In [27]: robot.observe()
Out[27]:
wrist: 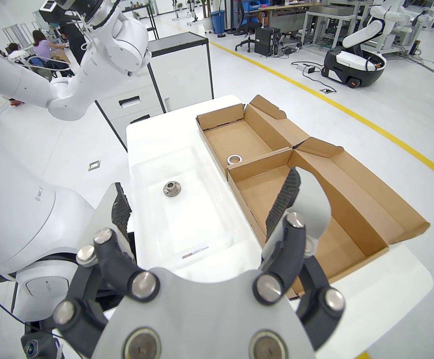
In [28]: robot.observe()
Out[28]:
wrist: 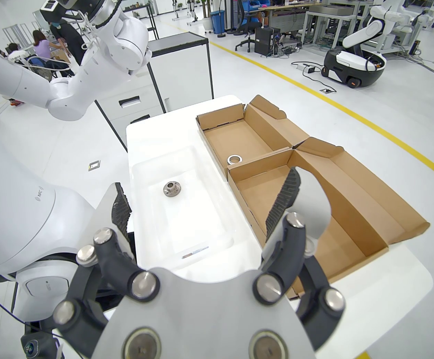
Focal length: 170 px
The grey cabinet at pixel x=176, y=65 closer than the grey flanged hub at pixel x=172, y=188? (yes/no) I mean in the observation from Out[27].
no

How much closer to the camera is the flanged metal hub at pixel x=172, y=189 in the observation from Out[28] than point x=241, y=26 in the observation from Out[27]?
3.02 m

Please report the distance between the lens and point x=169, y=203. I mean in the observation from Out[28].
0.50 m

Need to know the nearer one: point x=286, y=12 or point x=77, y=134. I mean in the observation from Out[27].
point x=77, y=134

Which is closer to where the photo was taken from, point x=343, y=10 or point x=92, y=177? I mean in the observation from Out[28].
point x=92, y=177

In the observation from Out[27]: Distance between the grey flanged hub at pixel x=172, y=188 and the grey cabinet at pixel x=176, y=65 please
0.83 m

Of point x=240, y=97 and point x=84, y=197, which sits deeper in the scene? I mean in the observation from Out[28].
point x=240, y=97

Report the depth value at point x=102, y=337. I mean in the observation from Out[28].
0.05 m

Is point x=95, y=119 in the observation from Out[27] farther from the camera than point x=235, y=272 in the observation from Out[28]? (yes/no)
yes

